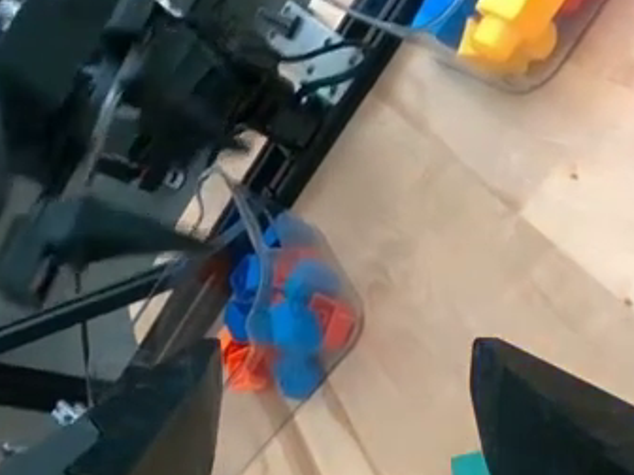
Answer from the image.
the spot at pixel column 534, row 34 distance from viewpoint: 15.0in.
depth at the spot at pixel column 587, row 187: 14.2in.
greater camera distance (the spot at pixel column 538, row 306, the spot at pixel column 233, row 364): The spot at pixel column 233, row 364.
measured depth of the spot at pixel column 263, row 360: 19.4in.
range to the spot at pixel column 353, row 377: 18.0in.
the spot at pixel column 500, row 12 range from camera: 14.6in.
